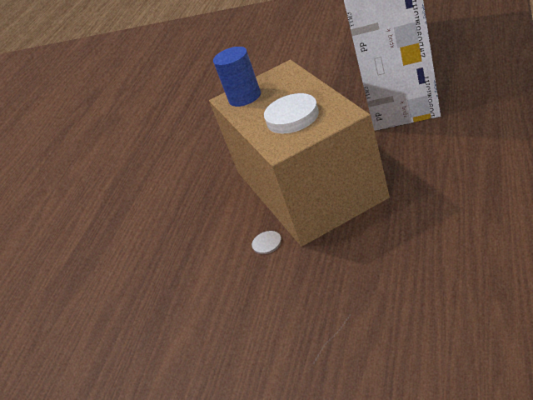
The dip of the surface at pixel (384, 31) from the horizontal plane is 90°.
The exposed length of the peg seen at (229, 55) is 3.0 cm.
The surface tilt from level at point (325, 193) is 90°.
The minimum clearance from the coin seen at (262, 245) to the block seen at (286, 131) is 0.6 cm.
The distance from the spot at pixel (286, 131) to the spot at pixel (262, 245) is 7.3 cm.
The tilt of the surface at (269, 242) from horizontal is 0°.
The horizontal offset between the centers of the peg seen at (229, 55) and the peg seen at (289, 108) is 5.1 cm.
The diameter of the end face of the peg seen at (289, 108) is 3.2 cm.
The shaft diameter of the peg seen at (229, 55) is 2.2 cm.
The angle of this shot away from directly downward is 53°.
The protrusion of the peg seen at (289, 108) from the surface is 0.7 cm.
